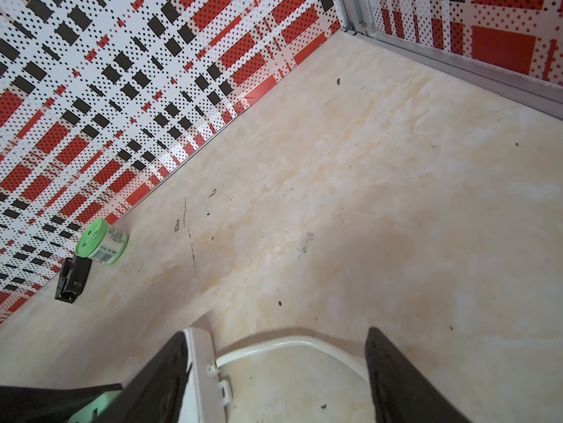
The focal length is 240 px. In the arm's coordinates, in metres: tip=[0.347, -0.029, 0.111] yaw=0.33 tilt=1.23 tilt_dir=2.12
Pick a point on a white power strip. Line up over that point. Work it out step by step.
White power strip: at (208, 391)
Where the gripper would land: (349, 376)
Error right in the picture ≈ -0.110 m
Error up in the picture ≈ -0.004 m
Picture right, in the arm's axes = (cos(yaw), sin(yaw)) = (cos(0.33), sin(0.33)) = (0.946, 0.324)
Picture up, in the arm's axes = (-sin(yaw), cos(yaw)) = (-0.324, 0.946)
Move = error right * picture right + error up * picture up = -0.110 * (0.946, 0.324) + (-0.004) * (-0.324, 0.946) = (-0.103, -0.039) m
Goal = tip + move = (0.347, -0.029) + (-0.103, -0.039) = (0.244, -0.068) m
Length of the move = sqrt((-0.103)^2 + (-0.039)^2) = 0.110 m
Already lined up (within 0.02 m)? 0.110 >= 0.02, so no
